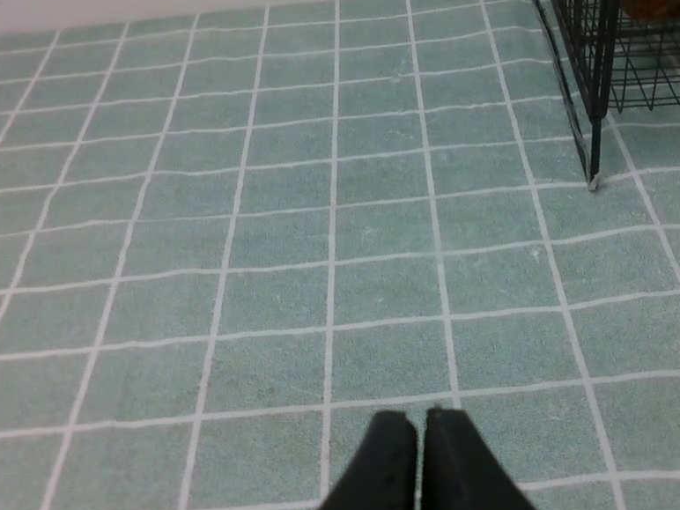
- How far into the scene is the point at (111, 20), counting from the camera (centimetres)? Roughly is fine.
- ~57 cm.
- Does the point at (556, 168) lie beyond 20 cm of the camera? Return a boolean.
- True
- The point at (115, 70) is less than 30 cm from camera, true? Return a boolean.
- False
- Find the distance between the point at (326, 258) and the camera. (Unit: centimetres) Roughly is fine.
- ~35 cm.
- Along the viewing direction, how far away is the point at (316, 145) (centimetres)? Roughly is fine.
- ~42 cm.
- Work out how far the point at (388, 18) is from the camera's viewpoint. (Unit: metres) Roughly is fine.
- ~0.53 m.
